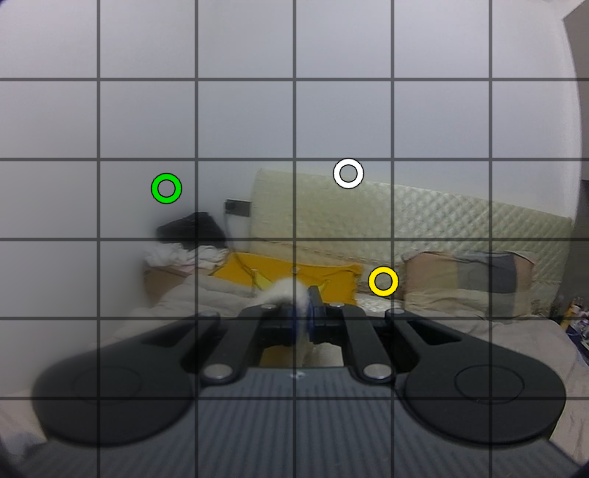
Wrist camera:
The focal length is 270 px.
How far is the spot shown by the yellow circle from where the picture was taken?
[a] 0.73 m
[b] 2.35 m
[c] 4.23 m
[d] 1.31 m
d
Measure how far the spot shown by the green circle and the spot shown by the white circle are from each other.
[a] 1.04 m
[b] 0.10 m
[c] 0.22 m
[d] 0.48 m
a
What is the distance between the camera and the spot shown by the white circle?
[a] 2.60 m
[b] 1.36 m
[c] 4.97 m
b
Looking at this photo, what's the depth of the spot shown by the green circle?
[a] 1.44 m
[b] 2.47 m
a
